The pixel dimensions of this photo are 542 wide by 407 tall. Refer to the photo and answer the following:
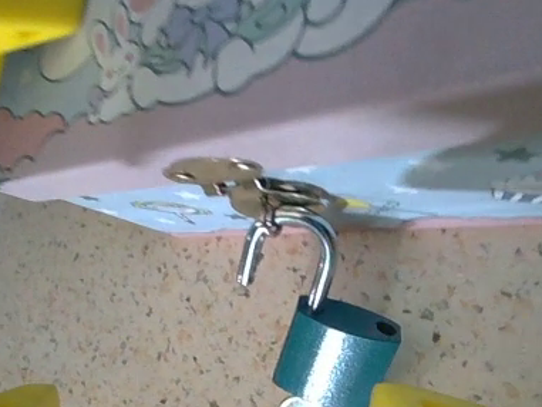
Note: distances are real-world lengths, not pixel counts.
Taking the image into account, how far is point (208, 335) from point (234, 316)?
0.040 ft

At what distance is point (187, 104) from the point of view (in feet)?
0.34

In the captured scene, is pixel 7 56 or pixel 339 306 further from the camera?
pixel 7 56

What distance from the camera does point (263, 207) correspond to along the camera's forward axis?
0.12 meters

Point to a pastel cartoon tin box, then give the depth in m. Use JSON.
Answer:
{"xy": [389, 0], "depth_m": 0.081}

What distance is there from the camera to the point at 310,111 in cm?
8.6

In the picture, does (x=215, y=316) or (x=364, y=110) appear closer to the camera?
(x=364, y=110)

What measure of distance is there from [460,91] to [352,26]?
21 mm

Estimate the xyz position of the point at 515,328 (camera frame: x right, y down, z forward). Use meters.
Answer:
(0.054, 0.028, 0.129)

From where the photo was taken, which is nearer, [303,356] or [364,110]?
[364,110]

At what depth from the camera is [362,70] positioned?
0.267ft

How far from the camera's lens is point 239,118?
0.10 metres

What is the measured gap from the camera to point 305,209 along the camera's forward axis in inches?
4.82

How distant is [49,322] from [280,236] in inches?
5.03

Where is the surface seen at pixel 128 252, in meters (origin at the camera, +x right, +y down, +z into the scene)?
(-0.057, 0.020, 0.219)

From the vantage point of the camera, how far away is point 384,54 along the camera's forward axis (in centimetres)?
8.0

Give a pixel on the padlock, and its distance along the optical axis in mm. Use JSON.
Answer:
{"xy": [337, 349], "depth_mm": 127}

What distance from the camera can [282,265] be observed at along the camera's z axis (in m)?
0.17

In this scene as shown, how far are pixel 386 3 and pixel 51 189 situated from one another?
0.10m
